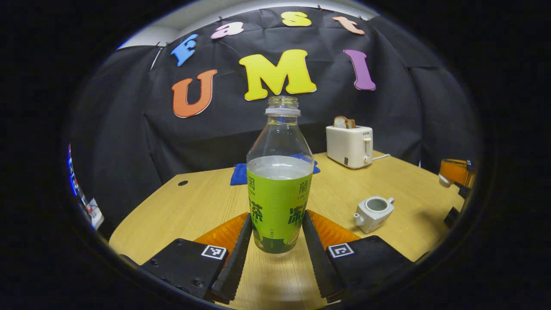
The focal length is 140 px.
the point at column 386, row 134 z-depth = 53.3 cm
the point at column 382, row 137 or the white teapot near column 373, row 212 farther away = The point at column 382, row 137
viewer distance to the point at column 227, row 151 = 61.9 cm
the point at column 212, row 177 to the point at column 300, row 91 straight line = 58.7 cm
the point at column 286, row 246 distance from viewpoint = 11.9 cm
